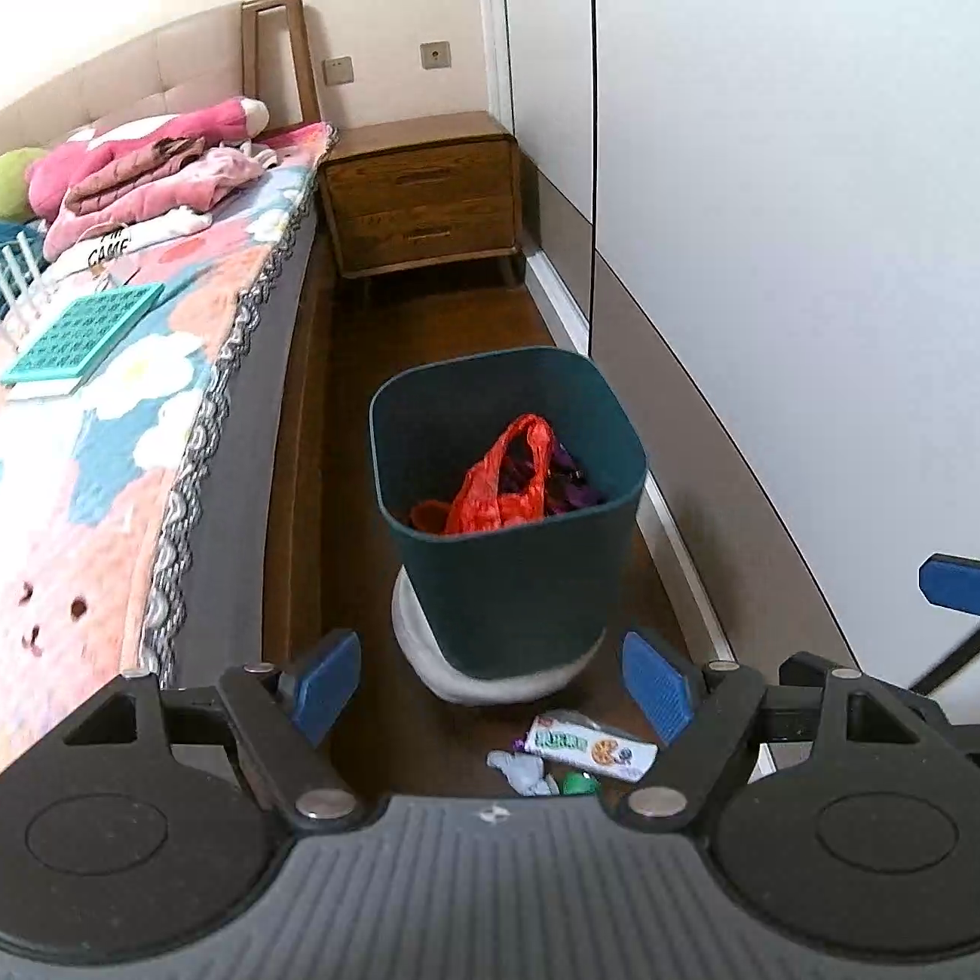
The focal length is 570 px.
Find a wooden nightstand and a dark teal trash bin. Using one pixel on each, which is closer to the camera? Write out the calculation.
Wooden nightstand: pixel (412, 192), depth ≈ 123.0 cm
Dark teal trash bin: pixel (521, 600), depth ≈ 48.0 cm
Compare the depths: 48.0 < 123.0
Answer: dark teal trash bin
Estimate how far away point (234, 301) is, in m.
0.64
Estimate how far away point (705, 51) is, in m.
0.40
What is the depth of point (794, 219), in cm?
38.2
